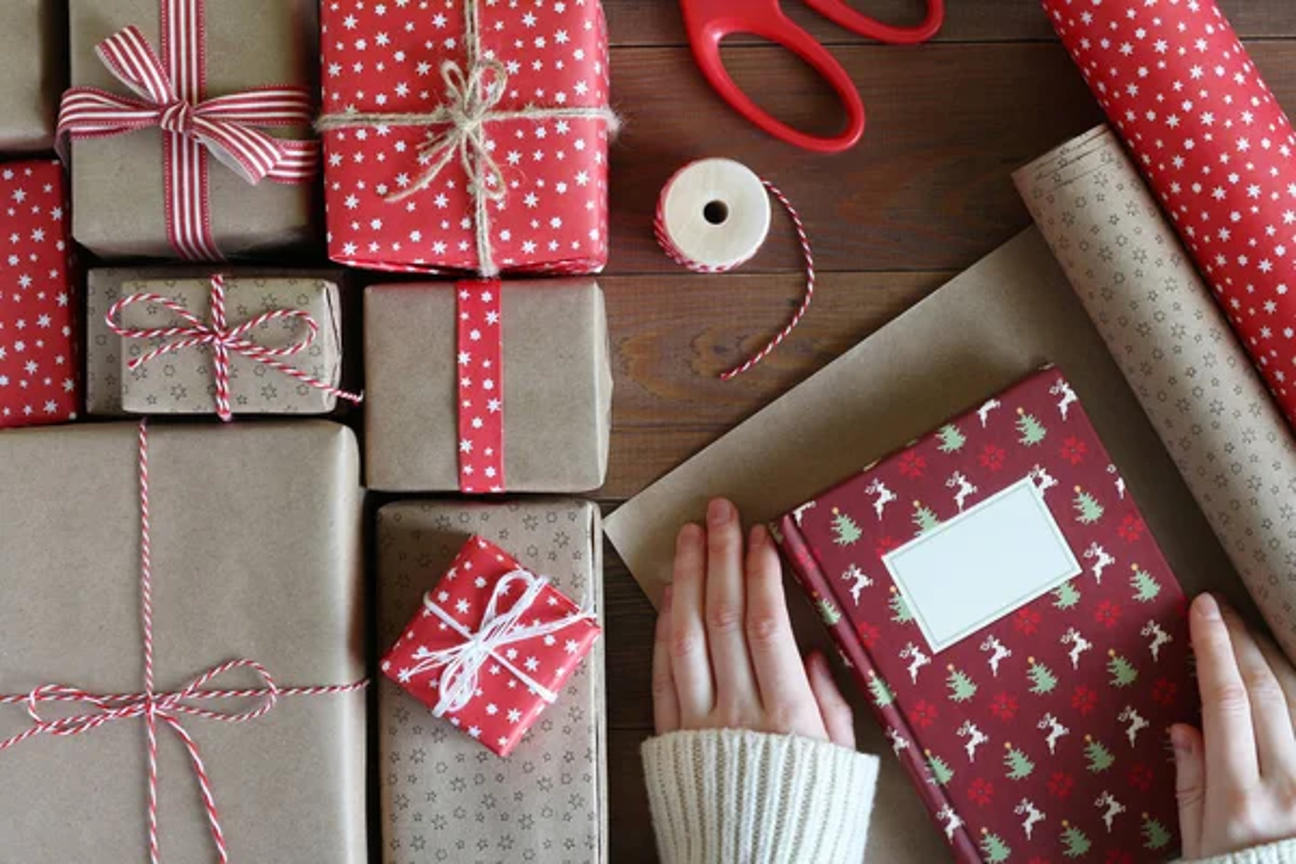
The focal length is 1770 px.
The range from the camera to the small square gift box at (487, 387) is 38.9 inches.
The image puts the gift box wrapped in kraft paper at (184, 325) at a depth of 38.3 inches.
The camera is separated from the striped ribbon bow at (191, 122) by 37.7 inches.
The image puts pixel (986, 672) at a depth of 40.3 inches.
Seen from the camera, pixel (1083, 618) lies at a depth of 40.4 inches.
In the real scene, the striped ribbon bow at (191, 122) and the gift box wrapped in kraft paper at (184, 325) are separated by 4.3 inches, point to point.
